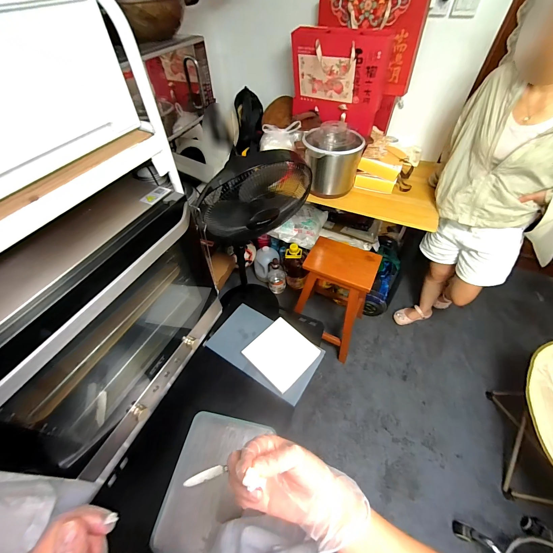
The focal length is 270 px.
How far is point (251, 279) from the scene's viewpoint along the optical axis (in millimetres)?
1856

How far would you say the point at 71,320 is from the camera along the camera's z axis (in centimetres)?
45.9

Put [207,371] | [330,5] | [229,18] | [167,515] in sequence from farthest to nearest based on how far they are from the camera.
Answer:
[229,18], [330,5], [207,371], [167,515]

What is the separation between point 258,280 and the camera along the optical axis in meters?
1.839

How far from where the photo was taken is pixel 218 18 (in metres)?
1.405

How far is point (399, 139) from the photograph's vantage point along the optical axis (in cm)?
150.4

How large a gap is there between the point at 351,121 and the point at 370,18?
38.5 centimetres

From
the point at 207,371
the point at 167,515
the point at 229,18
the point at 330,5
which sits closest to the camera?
the point at 167,515

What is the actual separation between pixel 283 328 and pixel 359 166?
83.2cm

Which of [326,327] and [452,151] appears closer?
[452,151]

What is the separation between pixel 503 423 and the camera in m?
1.400

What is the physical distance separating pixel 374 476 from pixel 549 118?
60.34 inches

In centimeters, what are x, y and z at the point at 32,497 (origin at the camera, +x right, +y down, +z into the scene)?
(-57.8, 52.2, 63.8)

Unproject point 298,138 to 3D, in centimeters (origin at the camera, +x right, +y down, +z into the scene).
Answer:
(10.2, -63.8, 124.7)

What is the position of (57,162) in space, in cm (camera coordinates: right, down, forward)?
(-44.5, -23.1, 54.9)

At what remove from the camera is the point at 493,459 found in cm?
125.3

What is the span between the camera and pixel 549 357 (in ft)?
3.769

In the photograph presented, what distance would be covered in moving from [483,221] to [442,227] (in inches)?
6.44

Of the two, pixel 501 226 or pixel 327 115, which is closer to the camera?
pixel 501 226

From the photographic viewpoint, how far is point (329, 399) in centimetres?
141.0

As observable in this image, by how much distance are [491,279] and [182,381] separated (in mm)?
1400

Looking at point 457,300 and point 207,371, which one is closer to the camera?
point 207,371

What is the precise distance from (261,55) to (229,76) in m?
0.216
